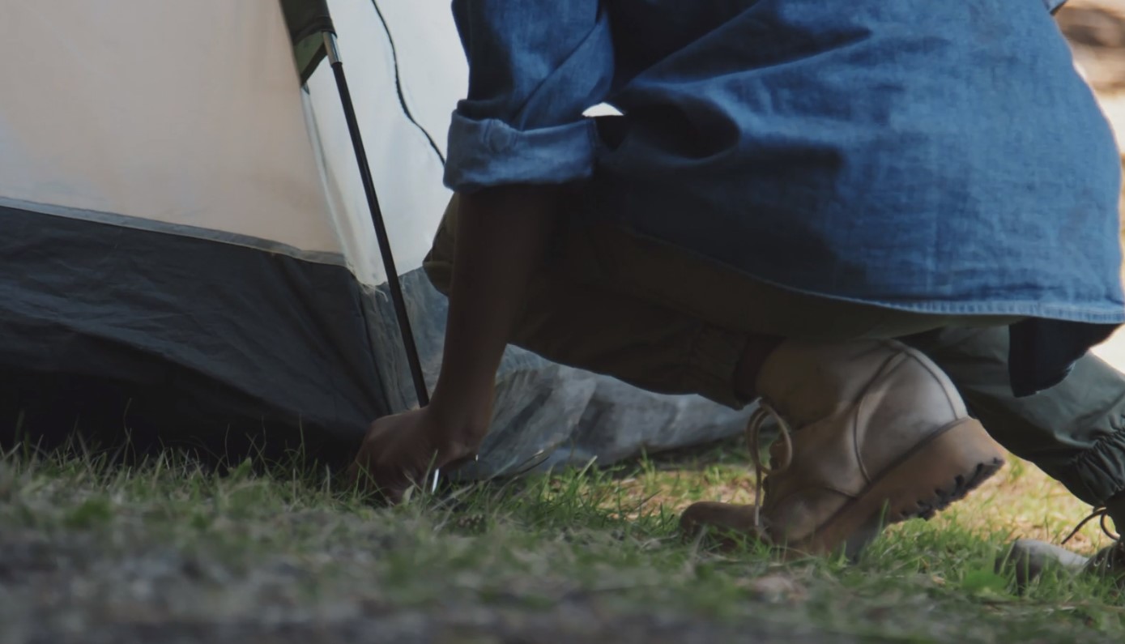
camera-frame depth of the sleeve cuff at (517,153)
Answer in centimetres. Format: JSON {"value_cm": 153.4}
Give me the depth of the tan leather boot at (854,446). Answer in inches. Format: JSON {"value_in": 63.3}
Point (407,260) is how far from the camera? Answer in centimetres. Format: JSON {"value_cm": 204.2}
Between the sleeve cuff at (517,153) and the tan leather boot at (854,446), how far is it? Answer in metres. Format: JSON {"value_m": 0.418}
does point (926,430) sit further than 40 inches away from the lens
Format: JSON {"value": true}
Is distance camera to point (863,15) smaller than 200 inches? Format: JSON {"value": true}
